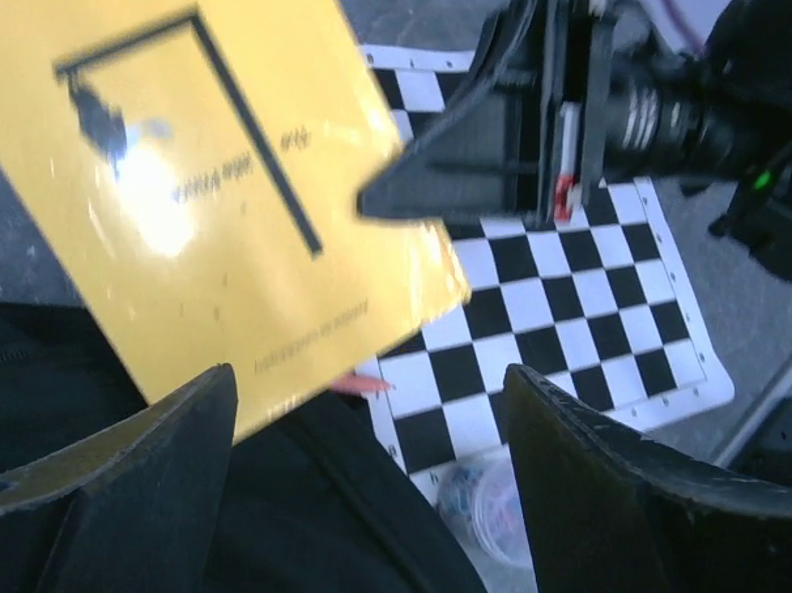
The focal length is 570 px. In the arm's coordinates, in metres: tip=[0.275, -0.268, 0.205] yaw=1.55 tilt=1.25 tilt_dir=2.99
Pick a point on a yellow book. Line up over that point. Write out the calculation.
Yellow book: pixel (182, 118)
Going straight down, the gripper lands at: (257, 443)
Gap right in the image: about -0.054 m
Gap up in the image: about 0.115 m
Image right, in the arm's axes = (cos(yaw), sin(yaw)) = (cos(1.55), sin(1.55)) = (0.021, 1.000)
Image up, in the arm's axes = (-sin(yaw), cos(yaw)) = (-1.000, 0.021)
Move = gap right * image right + gap up * image up = -0.054 * (0.021, 1.000) + 0.115 * (-1.000, 0.021) = (-0.116, -0.052) m
Target = tip + move = (0.275, -0.268) + (-0.116, -0.052) = (0.159, -0.320) m
Length of the move = sqrt((-0.116)^2 + (-0.052)^2) = 0.127 m
Lined up to begin with (within 0.02 m)? 0.127 >= 0.02, so no
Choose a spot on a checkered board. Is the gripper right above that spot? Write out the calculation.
Checkered board: pixel (582, 310)
Going straight down, the gripper lands at: (257, 443)
Gap right in the image: about 0.257 m
Gap up in the image: about 0.115 m
Image right, in the arm's axes = (cos(yaw), sin(yaw)) = (cos(1.55), sin(1.55)) = (0.021, 1.000)
Image up, in the arm's axes = (-sin(yaw), cos(yaw)) = (-1.000, 0.021)
Move = gap right * image right + gap up * image up = 0.257 * (0.021, 1.000) + 0.115 * (-1.000, 0.021) = (-0.110, 0.259) m
Target = tip + move = (0.275, -0.268) + (-0.110, 0.259) = (0.165, -0.009) m
Length of the move = sqrt((-0.110)^2 + 0.259^2) = 0.281 m
Lined up (within 0.02 m)? 0.281 >= 0.02, so no
